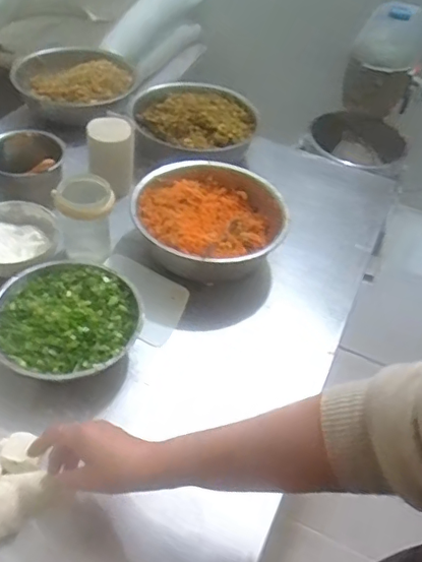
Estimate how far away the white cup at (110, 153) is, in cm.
101.3
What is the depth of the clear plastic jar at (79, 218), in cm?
87.1
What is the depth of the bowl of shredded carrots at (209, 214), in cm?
91.8
